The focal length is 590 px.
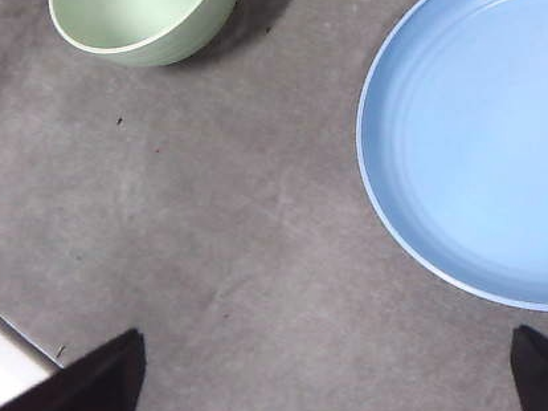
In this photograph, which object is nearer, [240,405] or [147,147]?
[240,405]

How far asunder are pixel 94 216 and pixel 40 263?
0.05 meters

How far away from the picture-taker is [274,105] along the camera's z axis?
0.38m

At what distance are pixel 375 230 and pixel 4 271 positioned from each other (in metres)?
0.26

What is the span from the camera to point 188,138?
0.40m

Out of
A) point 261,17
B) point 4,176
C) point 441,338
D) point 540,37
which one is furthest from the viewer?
point 4,176

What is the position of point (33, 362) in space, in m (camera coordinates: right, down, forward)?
(-0.150, 0.098, 0.392)

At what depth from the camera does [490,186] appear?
1.009 ft

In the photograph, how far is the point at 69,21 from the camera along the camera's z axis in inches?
16.12

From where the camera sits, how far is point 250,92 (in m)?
0.39

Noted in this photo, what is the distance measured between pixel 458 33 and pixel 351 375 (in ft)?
0.66

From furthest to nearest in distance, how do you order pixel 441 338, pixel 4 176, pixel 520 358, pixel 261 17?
pixel 4 176
pixel 261 17
pixel 441 338
pixel 520 358

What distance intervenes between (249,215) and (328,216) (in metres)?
0.05

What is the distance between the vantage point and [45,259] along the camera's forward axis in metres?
0.42

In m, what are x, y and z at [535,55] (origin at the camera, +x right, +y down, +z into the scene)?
(0.144, -0.083, 0.318)

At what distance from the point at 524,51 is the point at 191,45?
0.20m

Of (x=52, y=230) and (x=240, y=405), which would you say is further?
(x=52, y=230)

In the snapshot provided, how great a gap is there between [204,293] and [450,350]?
0.482 ft

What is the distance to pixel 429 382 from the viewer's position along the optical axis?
0.29 m

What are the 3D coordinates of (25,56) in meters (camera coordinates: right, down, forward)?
(-0.193, -0.117, 0.488)

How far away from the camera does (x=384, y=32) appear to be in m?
0.37

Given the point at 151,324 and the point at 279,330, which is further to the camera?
the point at 151,324

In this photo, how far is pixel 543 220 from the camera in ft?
0.95
